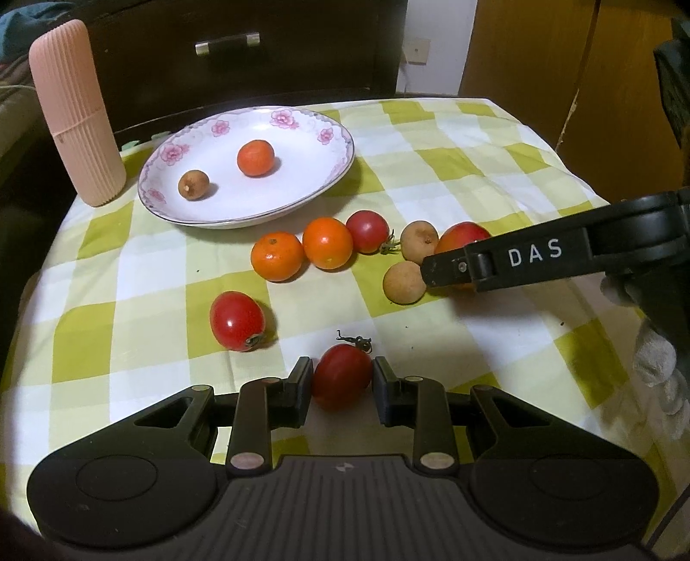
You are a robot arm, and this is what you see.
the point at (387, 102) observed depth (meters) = 0.353
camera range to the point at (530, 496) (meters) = 0.044
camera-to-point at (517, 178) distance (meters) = 0.287
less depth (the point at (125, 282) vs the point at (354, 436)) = point at (354, 436)
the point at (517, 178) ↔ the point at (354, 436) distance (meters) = 0.293
